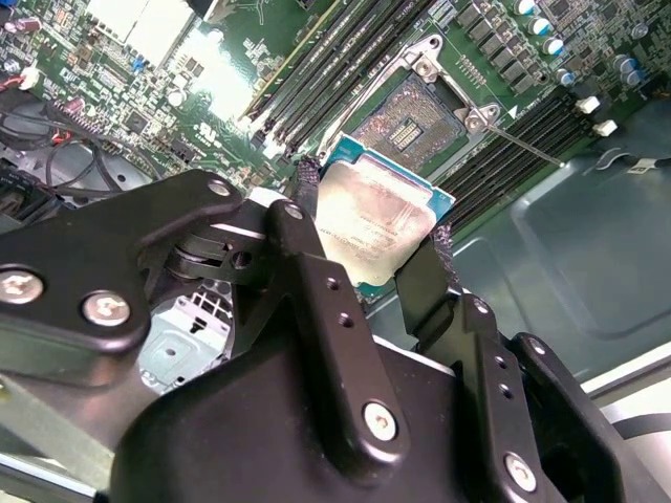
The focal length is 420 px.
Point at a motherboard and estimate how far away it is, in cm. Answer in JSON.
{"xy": [234, 88], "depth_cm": 25.3}
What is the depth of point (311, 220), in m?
0.11
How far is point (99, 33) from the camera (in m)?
0.24
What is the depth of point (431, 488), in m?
0.07
